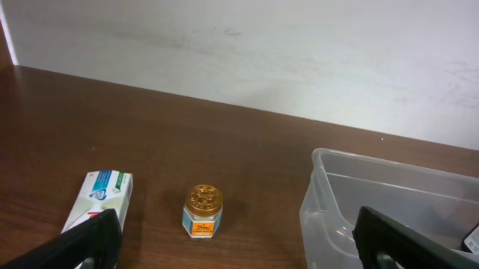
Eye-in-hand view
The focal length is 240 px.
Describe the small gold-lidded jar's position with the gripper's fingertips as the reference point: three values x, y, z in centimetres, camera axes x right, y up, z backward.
(-3.8, -4.0, -16.0)
